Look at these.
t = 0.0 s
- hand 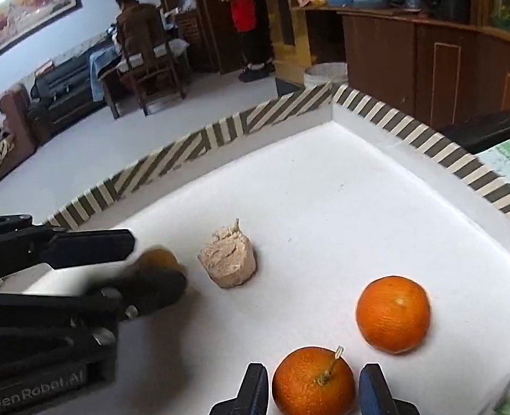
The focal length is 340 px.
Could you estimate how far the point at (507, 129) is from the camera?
The point at (507, 129) appears at a camera distance of 25.7 cm.
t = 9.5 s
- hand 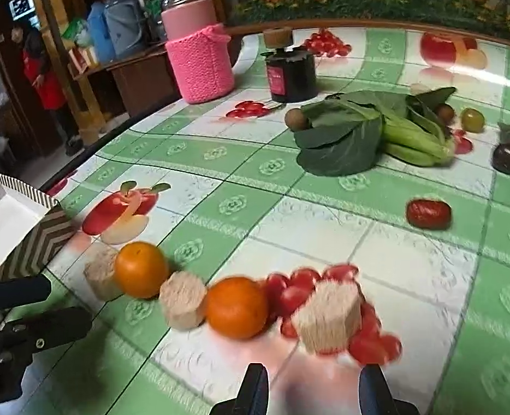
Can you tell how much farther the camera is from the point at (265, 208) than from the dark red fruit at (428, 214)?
The depth offset of the point at (265, 208) relative to the dark red fruit at (428, 214) is 5.5 cm.
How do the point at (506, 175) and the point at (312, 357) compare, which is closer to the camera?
The point at (506, 175) and the point at (312, 357) differ in depth, and the closer of them is the point at (312, 357).
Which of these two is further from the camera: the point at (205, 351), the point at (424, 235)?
Checking the point at (205, 351) against the point at (424, 235), the farther from the camera turns out to be the point at (424, 235).
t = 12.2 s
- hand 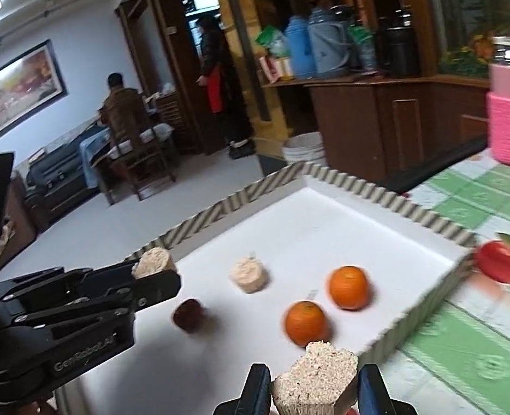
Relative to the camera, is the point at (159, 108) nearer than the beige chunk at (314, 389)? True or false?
false
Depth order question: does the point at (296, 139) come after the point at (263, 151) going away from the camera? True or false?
false
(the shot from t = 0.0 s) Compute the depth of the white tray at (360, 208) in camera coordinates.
The photo places the white tray at (360, 208) at a depth of 19.6 cm.
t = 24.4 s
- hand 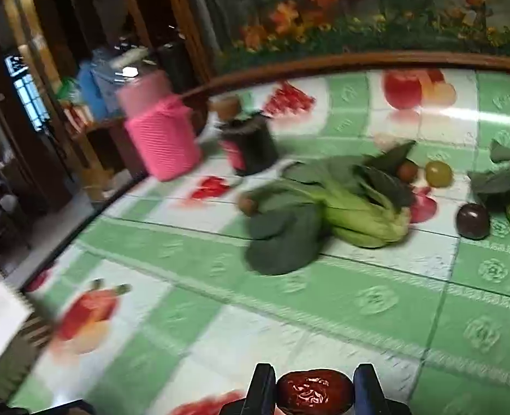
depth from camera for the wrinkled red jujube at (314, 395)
Seen from the camera, the wrinkled red jujube at (314, 395) lies at a depth of 9.4 cm.
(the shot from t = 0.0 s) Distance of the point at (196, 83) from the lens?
The camera depth at the point at (196, 83) is 340.0 cm.
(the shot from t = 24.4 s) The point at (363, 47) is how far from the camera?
In camera coordinates, the point at (363, 47) has a depth of 103.3 cm.
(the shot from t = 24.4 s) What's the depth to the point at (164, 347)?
The point at (164, 347) is at a depth of 21.2 cm.
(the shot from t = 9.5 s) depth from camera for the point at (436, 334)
Along the camera's viewing axis, the point at (436, 334) is 13.3 cm out.
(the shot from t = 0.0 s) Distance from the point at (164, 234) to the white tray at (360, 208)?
Going straight from the white tray at (360, 208) to the point at (164, 234) covers 12.3 cm.
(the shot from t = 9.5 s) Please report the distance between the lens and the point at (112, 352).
The depth of the point at (112, 352) is 16.9 cm.
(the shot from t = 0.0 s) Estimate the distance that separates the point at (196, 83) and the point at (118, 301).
The point at (196, 83) and the point at (118, 301) sit about 360.4 cm from each other.
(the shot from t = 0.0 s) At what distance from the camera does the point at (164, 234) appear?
The point at (164, 234) is at a depth of 21.1 cm.
